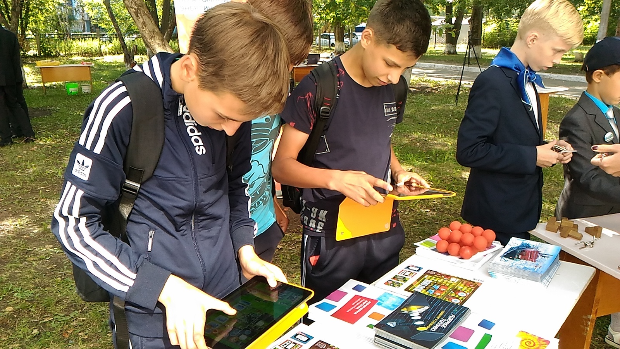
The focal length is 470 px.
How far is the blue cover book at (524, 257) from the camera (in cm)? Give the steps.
Edges: (488, 270), (560, 248)
Actual span ≈ 28.2 cm
Apparent span = √((560 − 488)² + (270 − 248)²) = 75 px
Depth = focal length × actual span / apparent span = 470 × 28.2 / 75 = 176.7 cm
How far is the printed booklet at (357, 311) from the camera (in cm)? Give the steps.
Edges: (308, 318), (406, 297)
Actual span ≈ 31.2 cm
Apparent span = √((406 − 308)² + (318 − 297)²) = 100 px
Depth = focal length × actual span / apparent span = 470 × 31.2 / 100 = 146.6 cm
